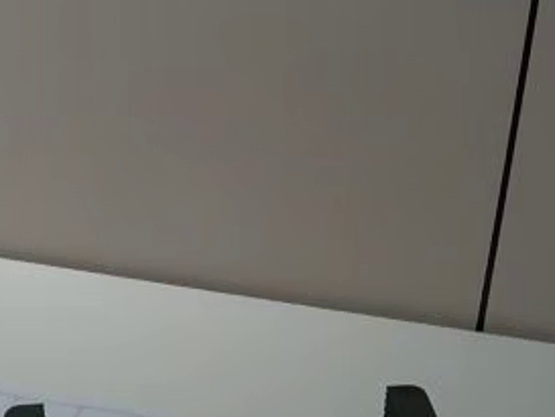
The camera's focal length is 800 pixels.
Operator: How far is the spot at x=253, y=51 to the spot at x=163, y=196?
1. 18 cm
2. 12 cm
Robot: 2
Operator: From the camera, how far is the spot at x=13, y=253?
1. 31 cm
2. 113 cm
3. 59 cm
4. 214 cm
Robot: 3
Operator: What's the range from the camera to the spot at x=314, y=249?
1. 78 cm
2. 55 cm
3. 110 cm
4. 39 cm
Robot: 2
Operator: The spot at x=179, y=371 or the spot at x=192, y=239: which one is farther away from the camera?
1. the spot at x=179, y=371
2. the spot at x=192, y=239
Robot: 2
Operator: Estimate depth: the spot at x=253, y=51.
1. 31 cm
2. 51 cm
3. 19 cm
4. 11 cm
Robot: 2
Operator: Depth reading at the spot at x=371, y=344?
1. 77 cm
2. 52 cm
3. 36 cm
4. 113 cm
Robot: 2
